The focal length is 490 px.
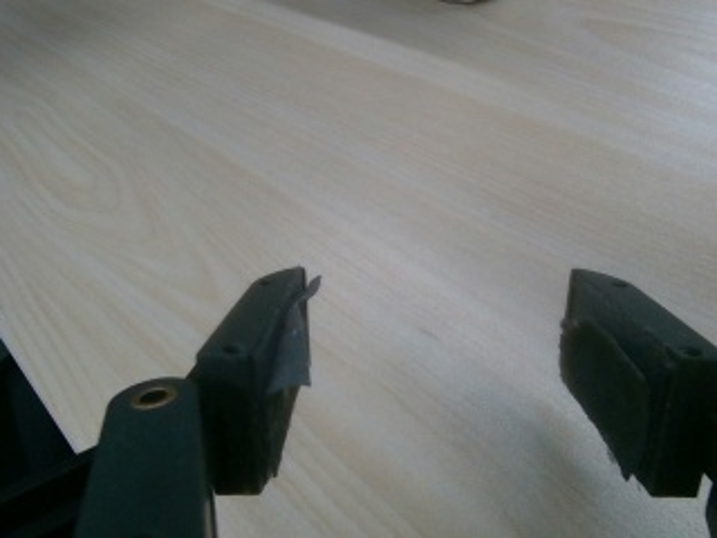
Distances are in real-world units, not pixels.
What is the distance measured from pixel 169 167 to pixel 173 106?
0.147 ft

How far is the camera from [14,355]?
186mm

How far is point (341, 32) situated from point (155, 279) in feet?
0.51

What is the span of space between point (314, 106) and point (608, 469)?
0.598 ft

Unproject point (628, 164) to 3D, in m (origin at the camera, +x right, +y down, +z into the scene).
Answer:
(0.094, -0.036, 0.163)

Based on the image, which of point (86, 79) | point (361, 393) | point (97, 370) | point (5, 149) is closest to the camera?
point (361, 393)

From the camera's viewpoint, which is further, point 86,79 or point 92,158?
point 86,79

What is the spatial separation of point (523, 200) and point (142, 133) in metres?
0.18

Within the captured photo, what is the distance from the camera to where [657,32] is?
0.20 m

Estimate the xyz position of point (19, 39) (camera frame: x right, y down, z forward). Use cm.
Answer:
(-22.5, -15.3, 33.7)

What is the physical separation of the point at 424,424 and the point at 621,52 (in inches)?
6.74

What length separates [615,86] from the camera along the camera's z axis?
18.4 cm

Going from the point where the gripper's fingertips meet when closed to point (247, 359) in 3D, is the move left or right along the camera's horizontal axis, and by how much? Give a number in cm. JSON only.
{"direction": "left", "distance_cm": 3.2}

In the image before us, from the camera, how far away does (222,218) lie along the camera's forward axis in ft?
0.65

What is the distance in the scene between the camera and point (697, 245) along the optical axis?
141 millimetres

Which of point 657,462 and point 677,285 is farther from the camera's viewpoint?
point 677,285

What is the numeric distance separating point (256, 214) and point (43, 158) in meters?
0.14

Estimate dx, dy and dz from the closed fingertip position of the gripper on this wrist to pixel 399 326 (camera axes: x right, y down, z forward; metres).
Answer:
(-0.003, 0.011, 0.041)

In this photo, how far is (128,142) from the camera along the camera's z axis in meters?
0.24

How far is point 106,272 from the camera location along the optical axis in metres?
0.20

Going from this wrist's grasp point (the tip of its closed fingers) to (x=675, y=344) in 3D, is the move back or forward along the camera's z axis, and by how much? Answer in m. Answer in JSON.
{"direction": "back", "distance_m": 0.046}

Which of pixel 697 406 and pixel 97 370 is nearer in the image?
pixel 697 406

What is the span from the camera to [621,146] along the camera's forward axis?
0.551ft

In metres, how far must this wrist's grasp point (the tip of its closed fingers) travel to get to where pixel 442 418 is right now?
0.04

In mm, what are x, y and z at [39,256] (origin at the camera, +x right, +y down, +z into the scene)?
(-134, -5, 213)

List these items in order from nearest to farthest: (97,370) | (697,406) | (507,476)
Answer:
(697,406)
(507,476)
(97,370)

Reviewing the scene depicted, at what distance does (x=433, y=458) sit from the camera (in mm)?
129
